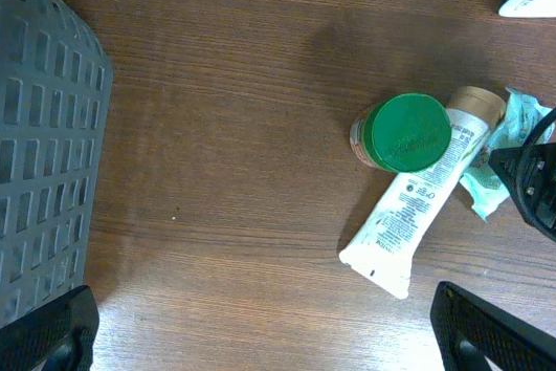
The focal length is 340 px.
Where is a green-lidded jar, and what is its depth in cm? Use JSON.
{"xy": [402, 130], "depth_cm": 27.7}
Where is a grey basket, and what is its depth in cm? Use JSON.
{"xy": [22, 67], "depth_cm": 20.2}
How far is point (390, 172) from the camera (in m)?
0.364
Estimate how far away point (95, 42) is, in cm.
31.3
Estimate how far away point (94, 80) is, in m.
0.311
